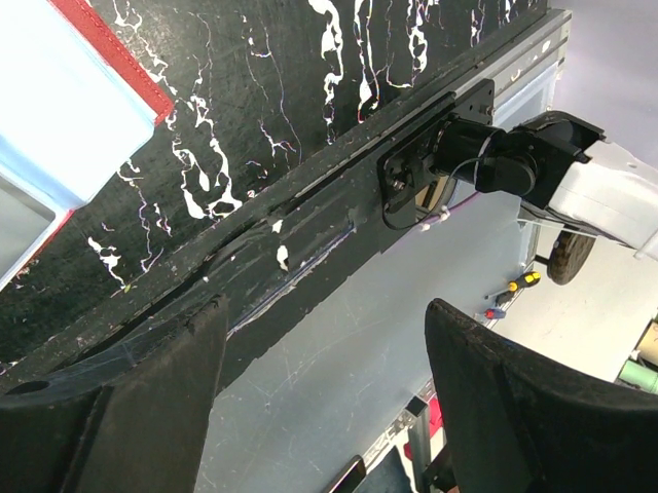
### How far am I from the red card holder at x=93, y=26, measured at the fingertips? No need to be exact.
19 cm.

